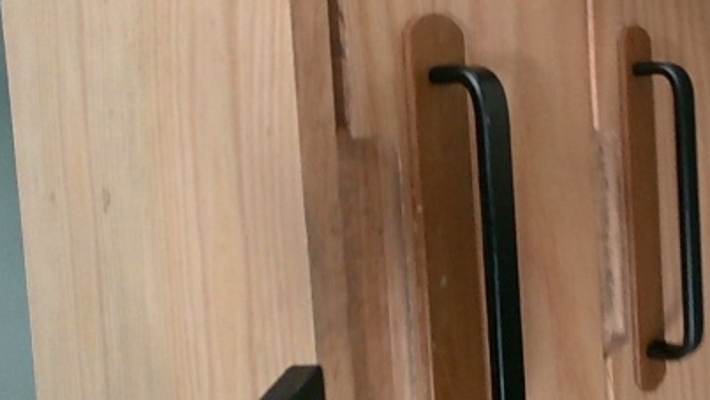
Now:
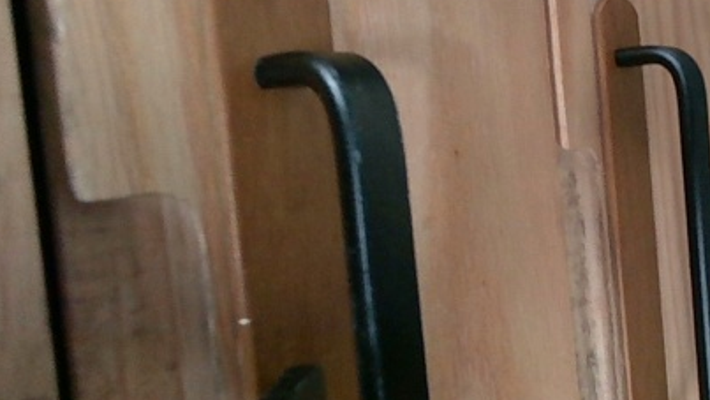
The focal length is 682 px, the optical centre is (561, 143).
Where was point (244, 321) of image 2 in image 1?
[419, 209]
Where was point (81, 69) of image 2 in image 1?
[354, 72]
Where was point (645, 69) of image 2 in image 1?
[654, 78]
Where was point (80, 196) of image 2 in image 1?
[352, 135]
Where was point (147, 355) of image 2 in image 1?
[376, 219]
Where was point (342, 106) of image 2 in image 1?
[480, 95]
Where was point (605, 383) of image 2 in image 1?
[618, 292]
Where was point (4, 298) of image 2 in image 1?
[325, 181]
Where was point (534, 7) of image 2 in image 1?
[579, 36]
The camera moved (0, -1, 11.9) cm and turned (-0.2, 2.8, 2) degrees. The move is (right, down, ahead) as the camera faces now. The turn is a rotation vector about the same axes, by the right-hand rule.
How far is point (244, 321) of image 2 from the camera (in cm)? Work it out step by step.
Match in image 1: (419, 209)
Lens distortion: small
Without the rotation = (419, 209) rotated by (0.2, -2.8, -2) degrees = (386, 213)
Disparity in x = 386 − 244 = 142 px
Pixels from centre = 386 − 561 = -175 px
Depth = (focal length × move right − pixels from centre × move ahead) ÷ disparity = (682 × 0 − (-175) × 11.9) ÷ 142 = (0 − (-2082.5)) ÷ 142 = 2082.5 ÷ 142 = 14.7 cm
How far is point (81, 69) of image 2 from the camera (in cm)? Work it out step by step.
Match in image 1: (354, 72)
Lens distortion: small
Without the rotation = (354, 72) rotated by (0.2, -2.8, -2) degrees = (314, 76)
Disparity in x = 314 − 81 = 233 px
Pixels from centre = 314 − 561 = -247 px
Depth = (focal length × move right − pixels from centre × move ahead) ÷ disparity = (682 × 0 − (-247) × 11.9) ÷ 233 = (0 − (-2939.3)) ÷ 233 = 2939.3 ÷ 233 = 12.6 cm
